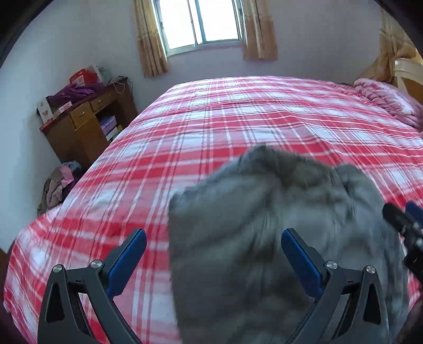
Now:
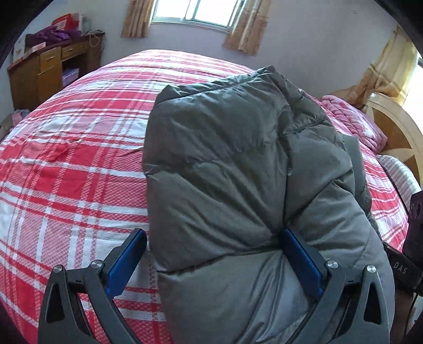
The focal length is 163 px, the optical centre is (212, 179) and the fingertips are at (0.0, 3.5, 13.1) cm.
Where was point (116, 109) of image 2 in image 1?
[154, 179]
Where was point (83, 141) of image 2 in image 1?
[131, 219]
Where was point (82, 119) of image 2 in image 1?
[126, 194]
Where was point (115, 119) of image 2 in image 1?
[154, 191]
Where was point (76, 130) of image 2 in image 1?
[123, 207]
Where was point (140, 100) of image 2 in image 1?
[172, 164]
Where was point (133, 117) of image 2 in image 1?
[168, 187]
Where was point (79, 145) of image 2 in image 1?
[128, 223]
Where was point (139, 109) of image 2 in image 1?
[173, 176]
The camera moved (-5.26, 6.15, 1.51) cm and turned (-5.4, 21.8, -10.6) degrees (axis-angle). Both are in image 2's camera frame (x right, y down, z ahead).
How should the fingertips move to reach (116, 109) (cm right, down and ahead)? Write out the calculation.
Match in image 1: (154, 179)
Lens distortion: too large to triangulate
Estimated depth ≈ 22.3 cm
Right of the camera ≈ -16.0 cm
Down from the camera ≈ -11.6 cm
Offset = (right, down, depth) - fingertips = (-16.0, -11.6, 22.3) - (0.0, 3.5, 13.1) = (-16.0, -15.1, 9.2) cm
Between the fingers? no
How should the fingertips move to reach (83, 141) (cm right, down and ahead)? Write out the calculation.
Match in image 1: (131, 219)
Lens distortion: too large to triangulate
Estimated depth ≈ 16.3 cm
Right of the camera ≈ -17.1 cm
Down from the camera ≈ -5.0 cm
Offset = (right, down, depth) - fingertips = (-17.1, -5.0, 16.3) - (0.0, 3.5, 13.1) = (-17.1, -8.5, 3.2) cm
Between the fingers? no
